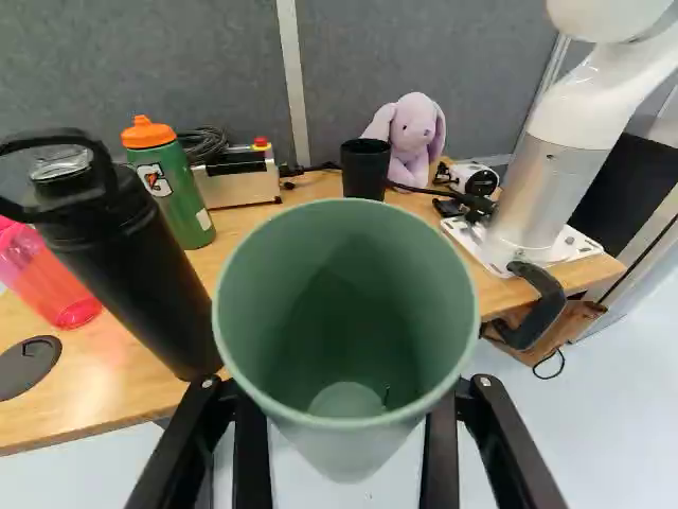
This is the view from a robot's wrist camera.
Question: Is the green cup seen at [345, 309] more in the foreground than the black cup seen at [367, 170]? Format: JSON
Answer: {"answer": true}

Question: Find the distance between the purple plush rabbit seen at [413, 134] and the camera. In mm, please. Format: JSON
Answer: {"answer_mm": 566}

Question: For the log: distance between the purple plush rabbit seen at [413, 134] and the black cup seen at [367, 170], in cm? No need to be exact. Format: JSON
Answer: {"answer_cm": 24}

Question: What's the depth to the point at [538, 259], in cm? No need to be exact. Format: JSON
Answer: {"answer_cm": 43}

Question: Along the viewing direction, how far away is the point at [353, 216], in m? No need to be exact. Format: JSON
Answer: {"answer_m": 0.11}

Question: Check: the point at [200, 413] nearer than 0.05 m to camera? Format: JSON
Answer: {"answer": false}

